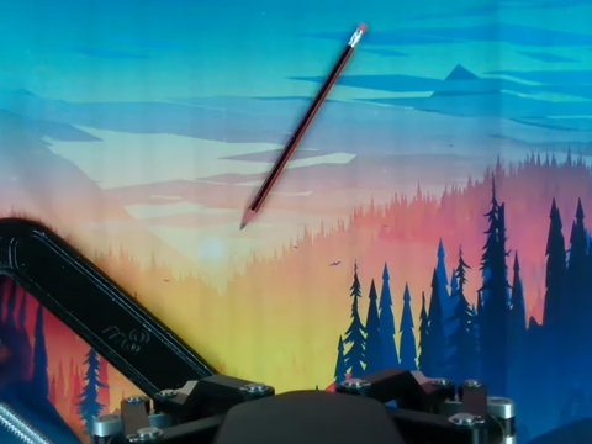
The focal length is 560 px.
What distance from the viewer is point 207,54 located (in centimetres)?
44.6

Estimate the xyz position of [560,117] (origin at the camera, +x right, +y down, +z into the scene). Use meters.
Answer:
(0.212, -0.083, 0.444)

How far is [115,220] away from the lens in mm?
446

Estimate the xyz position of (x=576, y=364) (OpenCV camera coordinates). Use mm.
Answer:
(226, 115, 444)

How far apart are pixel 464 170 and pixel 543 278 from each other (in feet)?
0.35

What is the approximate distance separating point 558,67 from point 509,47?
0.04 meters

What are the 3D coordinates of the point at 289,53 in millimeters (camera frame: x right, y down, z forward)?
(-5, -134, 445)

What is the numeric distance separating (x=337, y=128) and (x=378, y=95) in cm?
4.2

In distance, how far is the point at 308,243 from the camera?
1.463 ft

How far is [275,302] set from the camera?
44.6cm

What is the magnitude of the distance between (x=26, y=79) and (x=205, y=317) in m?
0.23

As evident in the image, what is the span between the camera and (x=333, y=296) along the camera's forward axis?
44.6 centimetres

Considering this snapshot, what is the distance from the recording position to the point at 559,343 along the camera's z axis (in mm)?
444

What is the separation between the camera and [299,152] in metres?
0.45

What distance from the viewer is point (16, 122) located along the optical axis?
44.5cm

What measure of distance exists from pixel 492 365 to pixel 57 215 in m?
0.37

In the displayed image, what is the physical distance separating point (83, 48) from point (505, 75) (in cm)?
33.4

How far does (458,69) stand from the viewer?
44.4 centimetres
